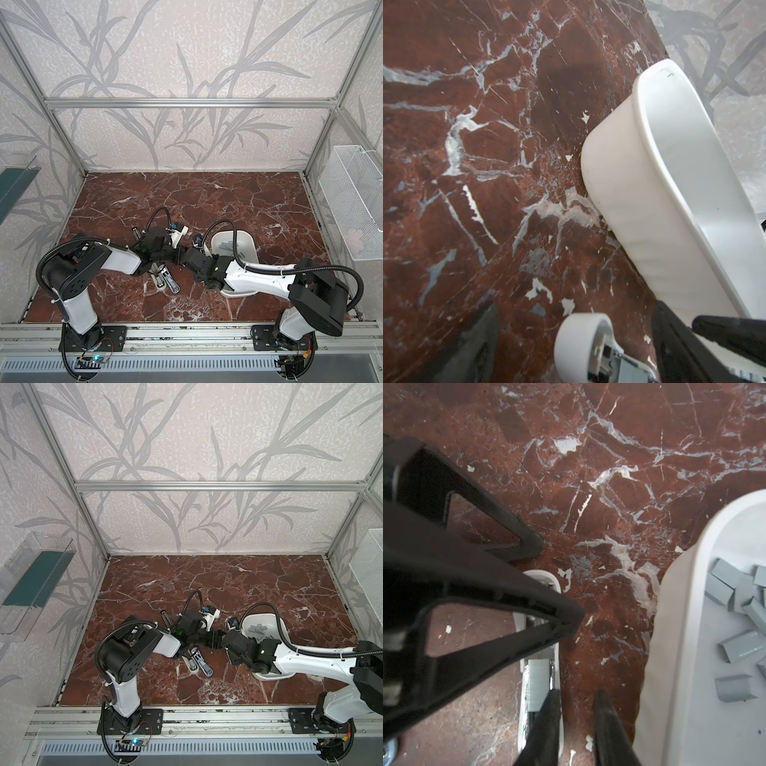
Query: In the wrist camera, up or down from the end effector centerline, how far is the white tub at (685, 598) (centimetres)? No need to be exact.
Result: 4 up
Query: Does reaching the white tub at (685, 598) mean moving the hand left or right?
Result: right
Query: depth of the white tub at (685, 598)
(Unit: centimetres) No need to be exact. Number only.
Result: 9
